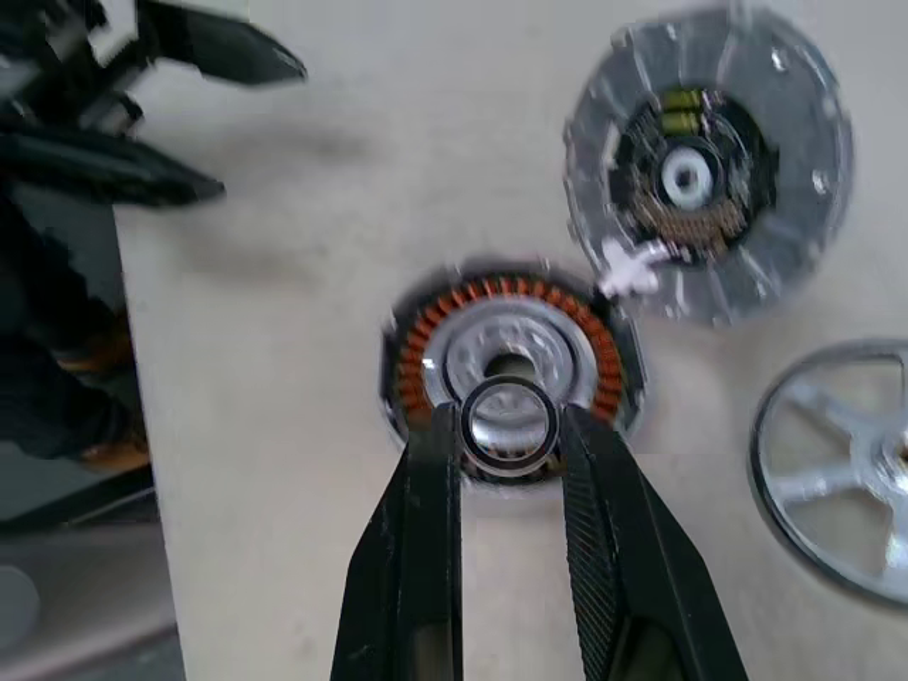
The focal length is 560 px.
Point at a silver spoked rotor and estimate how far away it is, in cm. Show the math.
Position in the image: (830, 426)
Endpoints: (829, 348), (829, 575)
Apparent size = 575 - 348 = 227 px
Actual size: about 7.0 cm
Distance from the camera = focal length * actual size / apparent size = 560 * 7.0 / 227 = 17.3 cm
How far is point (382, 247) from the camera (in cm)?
23.5
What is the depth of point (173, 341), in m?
0.215
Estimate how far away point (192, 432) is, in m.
0.194
